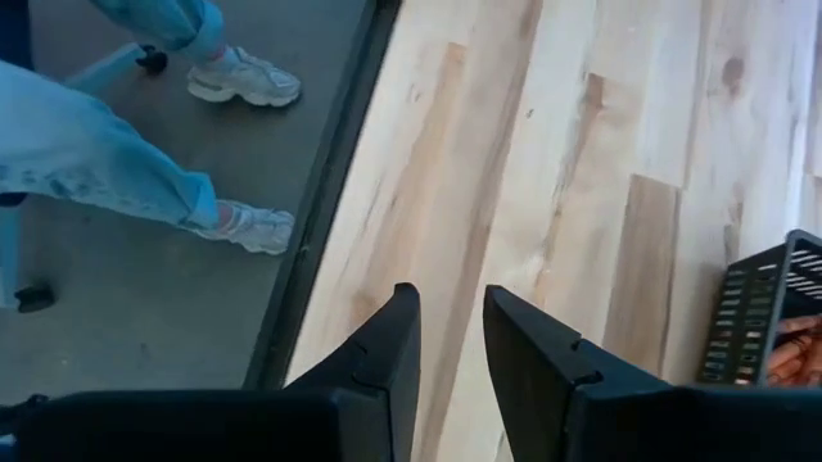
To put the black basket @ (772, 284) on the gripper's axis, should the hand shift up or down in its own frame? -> The gripper should go down.
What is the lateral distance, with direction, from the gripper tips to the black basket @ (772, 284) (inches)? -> For the black basket @ (772, 284): 7 inches right.
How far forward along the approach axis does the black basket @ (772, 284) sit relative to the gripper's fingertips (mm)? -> Looks like 111 millimetres.
